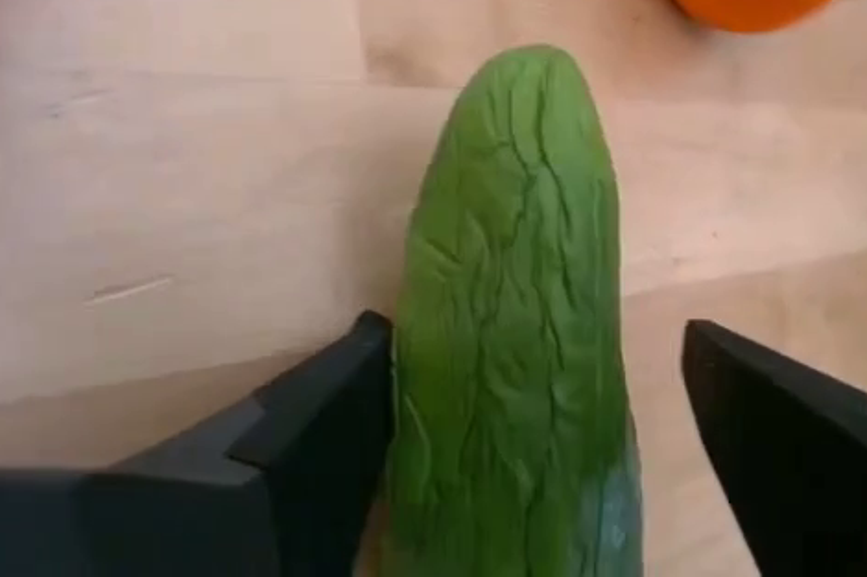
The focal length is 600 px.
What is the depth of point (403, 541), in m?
0.09
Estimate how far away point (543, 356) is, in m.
0.08
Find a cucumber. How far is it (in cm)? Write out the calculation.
Pixel: (515, 319)
Edges: (395, 310), (618, 310)
Size in the image = 618 - 395 = 223 px
Actual size ≈ 3.3 cm
Distance from the camera = focal length × actual size / size in the image = 600 × 3.3 / 223 = 8.9 cm
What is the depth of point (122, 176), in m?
0.08
